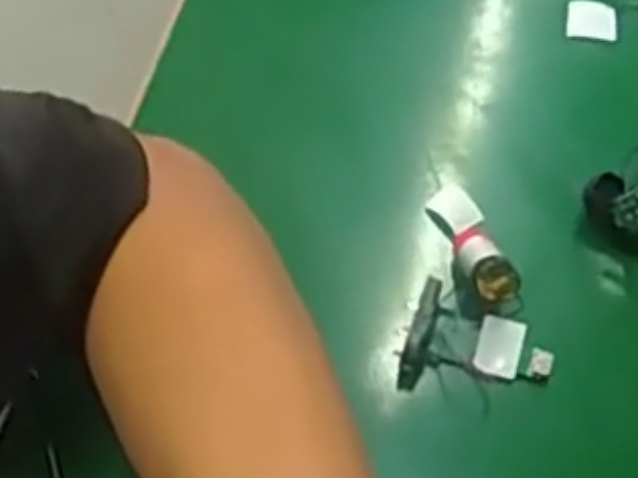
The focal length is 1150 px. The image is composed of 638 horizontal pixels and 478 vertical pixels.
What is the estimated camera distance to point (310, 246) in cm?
46.5

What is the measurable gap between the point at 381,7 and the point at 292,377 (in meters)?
0.21

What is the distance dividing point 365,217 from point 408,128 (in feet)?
0.13

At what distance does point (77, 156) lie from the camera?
0.32 metres

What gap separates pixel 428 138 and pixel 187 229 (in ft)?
0.55

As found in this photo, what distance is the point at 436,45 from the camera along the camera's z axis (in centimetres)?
47.5

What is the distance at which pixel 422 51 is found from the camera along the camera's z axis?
47.5 centimetres

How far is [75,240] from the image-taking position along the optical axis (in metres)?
0.30

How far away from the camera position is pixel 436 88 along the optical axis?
18.55 inches

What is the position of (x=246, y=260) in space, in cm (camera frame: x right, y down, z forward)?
(-2.0, 0.6, 32.9)

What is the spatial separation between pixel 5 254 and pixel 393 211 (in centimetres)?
20.7

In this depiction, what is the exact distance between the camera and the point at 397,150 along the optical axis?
47.0cm

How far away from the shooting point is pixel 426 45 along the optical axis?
474 millimetres

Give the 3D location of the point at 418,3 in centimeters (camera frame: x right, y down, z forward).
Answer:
(4.2, -9.7, 47.9)

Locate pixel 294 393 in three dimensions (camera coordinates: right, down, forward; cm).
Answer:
(-0.6, 4.3, 31.5)

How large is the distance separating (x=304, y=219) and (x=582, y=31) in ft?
0.45

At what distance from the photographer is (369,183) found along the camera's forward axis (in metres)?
0.47
